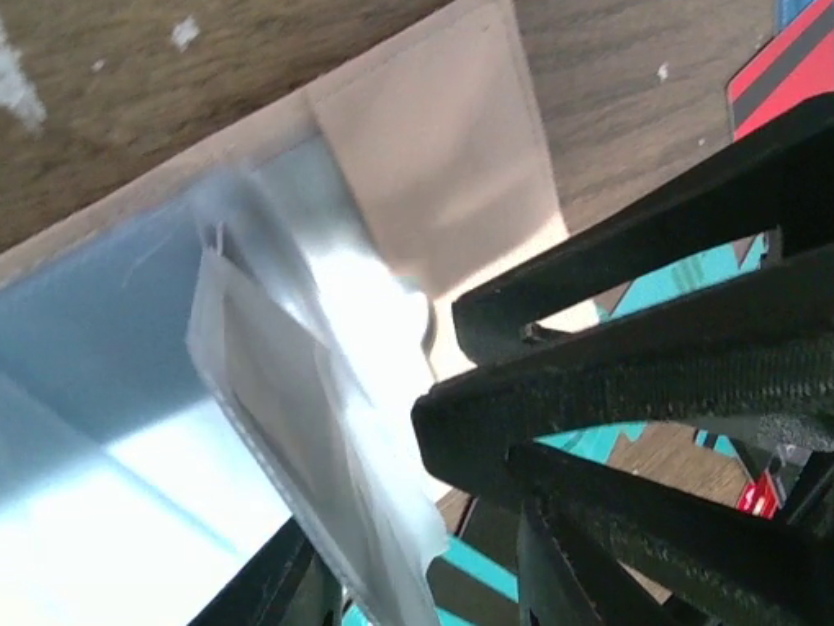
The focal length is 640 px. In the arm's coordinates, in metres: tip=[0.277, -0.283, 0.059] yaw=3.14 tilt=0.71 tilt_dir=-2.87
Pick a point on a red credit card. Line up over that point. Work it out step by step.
Red credit card: at (797, 66)
Going straight down, the gripper lands at: (385, 509)
Error right in the picture ≈ 0.230 m
Error up in the picture ≈ 0.085 m
Picture right, in the arm's axes = (cos(yaw), sin(yaw)) = (cos(3.14), sin(3.14)) = (-1.000, 0.002)
Picture up, in the arm's axes = (-sin(yaw), cos(yaw)) = (-0.002, -1.000)
Move = error right * picture right + error up * picture up = 0.230 * (-1.000, 0.002) + 0.085 * (-0.002, -1.000) = (-0.230, -0.085) m
New position = tip + move = (0.277, -0.283) + (-0.230, -0.085) = (0.047, -0.368) m
Length of the move = sqrt((-0.230)^2 + (-0.085)^2) = 0.245 m
Lined up to begin with (within 0.02 m)? 0.245 >= 0.02, so no
